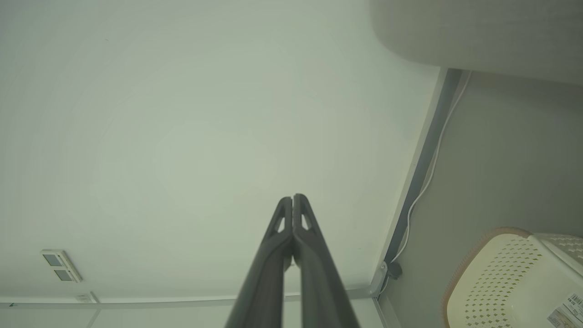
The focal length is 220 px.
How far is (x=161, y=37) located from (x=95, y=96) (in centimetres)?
23.6

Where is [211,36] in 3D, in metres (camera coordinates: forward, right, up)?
(0.521, -0.185, 0.341)

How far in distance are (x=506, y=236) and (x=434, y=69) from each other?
47.4cm

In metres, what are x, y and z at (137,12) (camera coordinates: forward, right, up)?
(0.480, -0.339, 0.373)

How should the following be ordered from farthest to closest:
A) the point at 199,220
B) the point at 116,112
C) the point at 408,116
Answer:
the point at 199,220 → the point at 408,116 → the point at 116,112

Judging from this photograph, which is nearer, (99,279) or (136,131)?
(136,131)

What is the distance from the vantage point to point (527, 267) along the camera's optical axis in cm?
40.9

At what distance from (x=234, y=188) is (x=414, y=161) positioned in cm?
60.0

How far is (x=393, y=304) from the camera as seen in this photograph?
3.221 feet

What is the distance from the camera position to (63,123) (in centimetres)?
57.7

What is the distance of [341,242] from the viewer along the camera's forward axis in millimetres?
908

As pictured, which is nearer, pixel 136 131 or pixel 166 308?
pixel 136 131

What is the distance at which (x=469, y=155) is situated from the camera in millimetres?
590

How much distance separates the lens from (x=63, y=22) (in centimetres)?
46.8

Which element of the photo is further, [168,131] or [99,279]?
[99,279]

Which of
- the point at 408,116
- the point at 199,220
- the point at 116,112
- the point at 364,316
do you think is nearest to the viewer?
the point at 116,112

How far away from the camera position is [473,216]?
22.59 inches

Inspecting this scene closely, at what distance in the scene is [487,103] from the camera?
1.743 feet

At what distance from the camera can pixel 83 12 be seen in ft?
1.526

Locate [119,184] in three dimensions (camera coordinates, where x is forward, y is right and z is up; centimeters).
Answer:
(68.3, -52.6, -0.9)

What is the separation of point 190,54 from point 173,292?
3.039ft

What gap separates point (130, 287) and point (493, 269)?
1199mm

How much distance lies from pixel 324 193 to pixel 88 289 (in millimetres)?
1050
